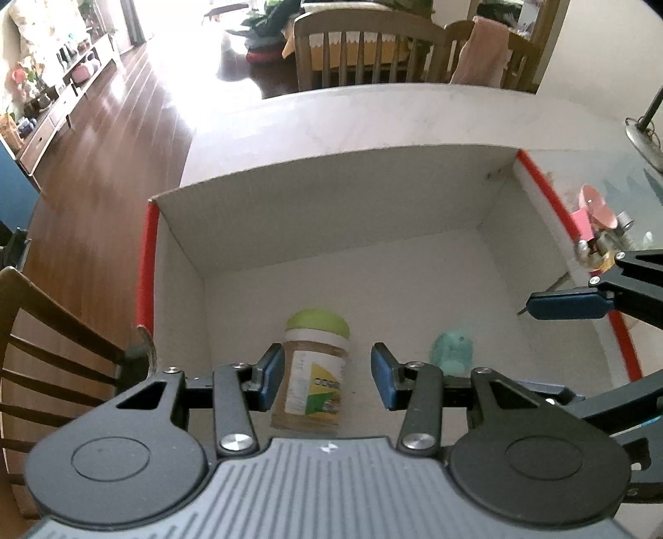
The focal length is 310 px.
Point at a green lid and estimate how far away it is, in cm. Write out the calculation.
Pixel: (309, 319)
Edges: (290, 318), (348, 326)
Span in pixels = √((348 − 290)² + (326 − 318)²) = 59 px
True span ≈ 3.9 cm
Depth = focal length × true span ÷ span in pixels = 310 × 3.9 ÷ 59 = 20.5 cm
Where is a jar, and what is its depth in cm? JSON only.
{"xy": [307, 405], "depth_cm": 17.2}
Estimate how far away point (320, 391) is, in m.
0.18
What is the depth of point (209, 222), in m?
0.20
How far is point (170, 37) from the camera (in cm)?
257.8
